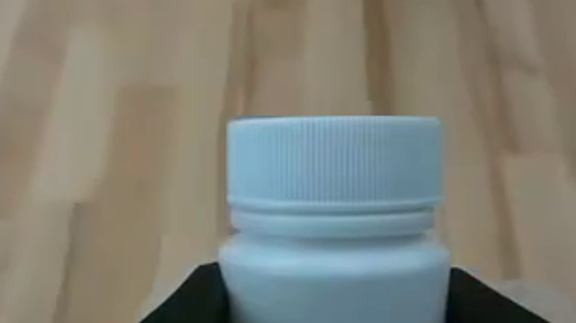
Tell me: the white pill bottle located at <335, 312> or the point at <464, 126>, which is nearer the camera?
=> The white pill bottle located at <335, 312>.
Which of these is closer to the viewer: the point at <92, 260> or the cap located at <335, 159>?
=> The cap located at <335, 159>.
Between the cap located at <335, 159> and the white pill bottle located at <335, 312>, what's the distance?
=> 2.2 cm.
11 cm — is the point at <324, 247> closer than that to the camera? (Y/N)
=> Y.
